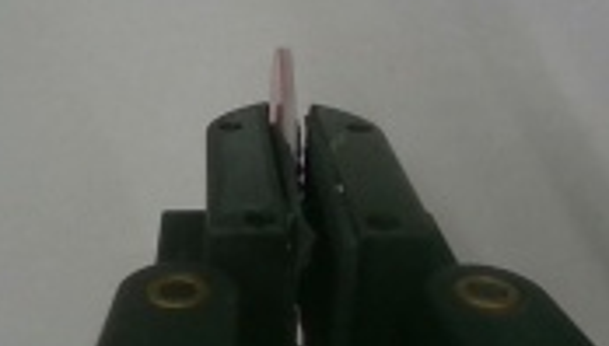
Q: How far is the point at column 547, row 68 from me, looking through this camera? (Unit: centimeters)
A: 20cm
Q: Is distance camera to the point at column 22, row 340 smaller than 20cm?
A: yes
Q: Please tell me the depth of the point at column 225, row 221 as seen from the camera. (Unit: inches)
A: 3in
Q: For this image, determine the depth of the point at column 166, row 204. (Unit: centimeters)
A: 18cm
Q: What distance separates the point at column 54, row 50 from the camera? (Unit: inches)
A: 8in
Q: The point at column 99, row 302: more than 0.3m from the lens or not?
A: no
